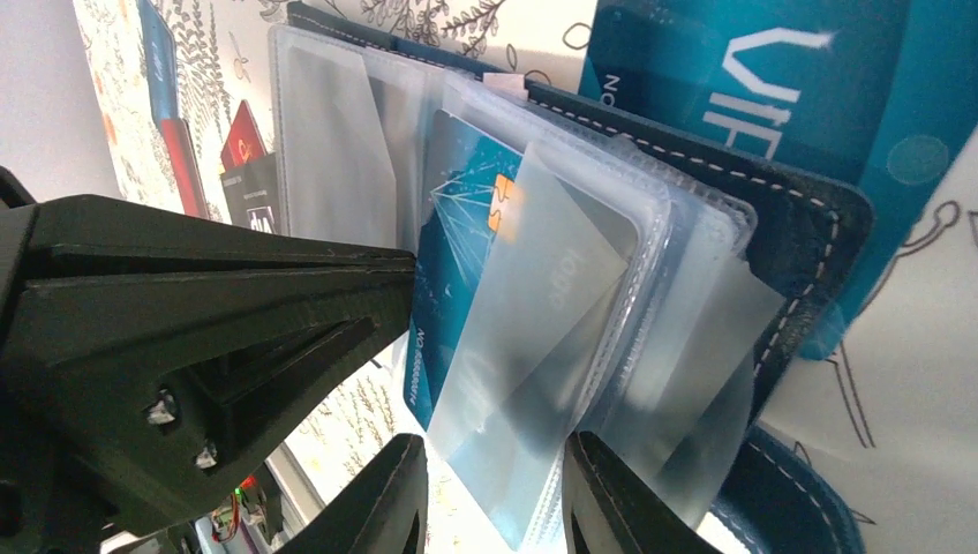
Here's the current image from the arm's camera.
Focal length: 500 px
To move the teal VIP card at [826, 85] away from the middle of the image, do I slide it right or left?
right

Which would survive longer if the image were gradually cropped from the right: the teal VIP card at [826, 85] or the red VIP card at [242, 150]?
the red VIP card

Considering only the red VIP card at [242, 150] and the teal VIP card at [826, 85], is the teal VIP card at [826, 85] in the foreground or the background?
the foreground

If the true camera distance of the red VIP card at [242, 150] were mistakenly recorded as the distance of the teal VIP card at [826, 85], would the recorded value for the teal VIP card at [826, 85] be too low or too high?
too high

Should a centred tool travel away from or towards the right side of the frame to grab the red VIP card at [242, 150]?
away from

